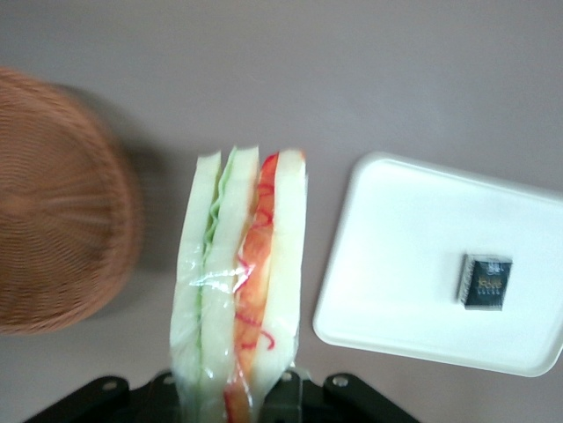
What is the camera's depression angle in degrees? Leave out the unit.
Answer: 77
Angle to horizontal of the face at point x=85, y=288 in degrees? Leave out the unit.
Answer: 54
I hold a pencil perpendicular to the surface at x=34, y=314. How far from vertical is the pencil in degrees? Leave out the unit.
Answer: 50
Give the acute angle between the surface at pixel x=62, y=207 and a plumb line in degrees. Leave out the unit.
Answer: 87
